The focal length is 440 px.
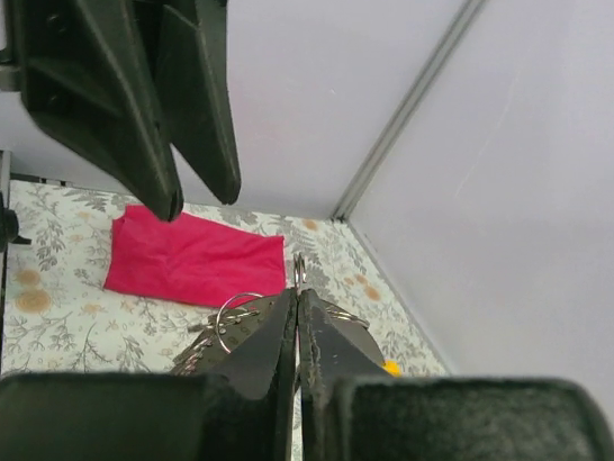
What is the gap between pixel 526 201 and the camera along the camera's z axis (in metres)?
0.766

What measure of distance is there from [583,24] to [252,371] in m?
0.863

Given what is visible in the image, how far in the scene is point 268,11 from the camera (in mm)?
745

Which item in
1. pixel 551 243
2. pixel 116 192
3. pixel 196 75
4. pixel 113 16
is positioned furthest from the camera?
pixel 116 192

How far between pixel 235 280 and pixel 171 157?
1.917 feet

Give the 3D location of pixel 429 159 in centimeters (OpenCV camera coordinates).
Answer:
(26.1, -15.2, 94.8)

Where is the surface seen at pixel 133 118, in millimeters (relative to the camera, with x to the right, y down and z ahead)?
(-57, -37, 144)

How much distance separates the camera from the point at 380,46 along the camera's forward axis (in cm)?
87.5

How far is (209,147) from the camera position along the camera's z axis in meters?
0.165

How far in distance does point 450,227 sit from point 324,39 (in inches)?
17.16

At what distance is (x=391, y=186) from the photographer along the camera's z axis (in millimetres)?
1028

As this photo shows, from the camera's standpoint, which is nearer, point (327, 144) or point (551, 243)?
point (551, 243)

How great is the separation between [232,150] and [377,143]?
0.915 metres

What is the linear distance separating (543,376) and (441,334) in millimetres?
207

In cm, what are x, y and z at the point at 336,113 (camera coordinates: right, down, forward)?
(6.3, -24.8, 94.0)

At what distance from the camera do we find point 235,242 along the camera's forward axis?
79.9 centimetres

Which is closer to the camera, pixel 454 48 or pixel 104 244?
pixel 104 244

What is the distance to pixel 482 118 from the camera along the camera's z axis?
85.0cm

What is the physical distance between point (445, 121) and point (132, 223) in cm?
64.6

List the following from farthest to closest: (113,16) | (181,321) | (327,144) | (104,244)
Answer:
(327,144) → (104,244) → (181,321) → (113,16)

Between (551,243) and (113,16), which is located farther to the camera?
(551,243)

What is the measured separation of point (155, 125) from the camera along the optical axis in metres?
0.146

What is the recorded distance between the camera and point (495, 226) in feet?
2.661
